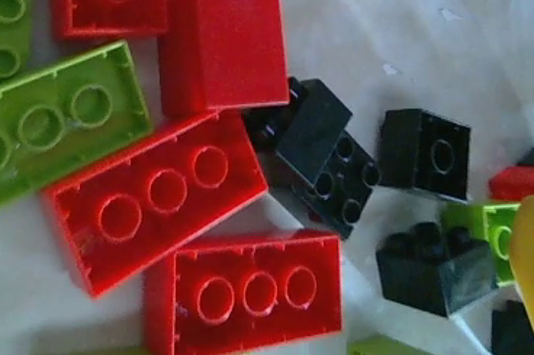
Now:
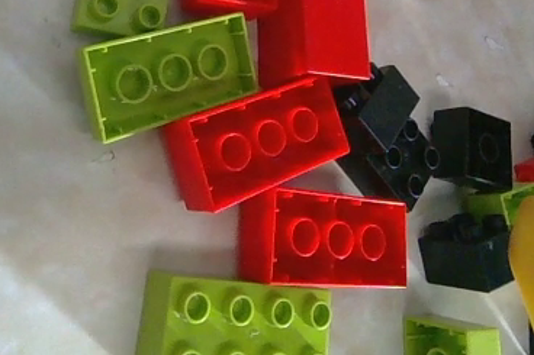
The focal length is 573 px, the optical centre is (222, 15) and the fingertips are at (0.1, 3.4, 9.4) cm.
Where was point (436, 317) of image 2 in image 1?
[386, 344]
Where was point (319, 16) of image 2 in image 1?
[221, 36]
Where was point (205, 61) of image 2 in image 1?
[81, 107]
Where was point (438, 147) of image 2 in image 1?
[385, 156]
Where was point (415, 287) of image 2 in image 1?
[365, 311]
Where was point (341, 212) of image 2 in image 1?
[261, 260]
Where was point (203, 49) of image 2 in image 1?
[77, 93]
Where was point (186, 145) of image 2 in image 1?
[58, 218]
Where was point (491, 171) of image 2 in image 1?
[444, 184]
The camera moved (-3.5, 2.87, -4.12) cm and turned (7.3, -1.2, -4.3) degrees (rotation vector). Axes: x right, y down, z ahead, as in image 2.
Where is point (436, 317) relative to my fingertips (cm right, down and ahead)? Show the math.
Same point in image 1: (386, 344)
Lens distortion: small
With the camera's turn undone = (386, 344) rotated by (-7.3, 1.2, 4.3) degrees = (384, 465)
Shift in y = 465 - 317 = 148 px
Pixels from centre = 465 - 15 = 450 px
Depth = (focal length × move down - pixels from centre × move ahead) / shift = (573 × 2.87 - 450 × (-4.12)) / 148 = (1644.51 - (-1854)) / 148 = 3498.51 / 148 = 23.6 cm
Right of the camera ≈ 8.9 cm
Down from the camera ≈ 12.7 cm
Offset = (right, down, depth) - fingertips = (8.9, 12.7, 23.6) - (0.1, 3.4, 9.4) = (8.8, 9.3, 14.2) cm
Between the fingers? no
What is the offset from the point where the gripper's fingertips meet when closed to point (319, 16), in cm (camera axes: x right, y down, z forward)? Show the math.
Same point in image 1: (221, 36)
Lens distortion: small
With the camera's turn undone = (221, 36) rotated by (-7.3, 1.2, 4.3) degrees = (229, 110)
Shift in y = 110 - 16 = 94 px
Pixels from centre = 110 - 15 = 95 px
Depth = (focal length × move down - pixels from centre × move ahead) / shift = (573 × 2.87 - 95 × (-4.12)) / 94 = (1644.51 - (-391.4)) / 94 = 2035.91 / 94 = 21.7 cm
Right of the camera = (x - centre x) × depth / focal length = (319 - 222) × 21.7 / 573 = 3.7 cm
Down from the camera = (y - centre y) × depth / focal length = (16 - 15) × 21.7 / 573 = 0.0 cm
Offset = (right, down, depth) - fingertips = (3.7, 0.0, 21.7) - (0.1, 3.4, 9.4) = (3.6, -3.4, 12.3) cm
Between the fingers? no
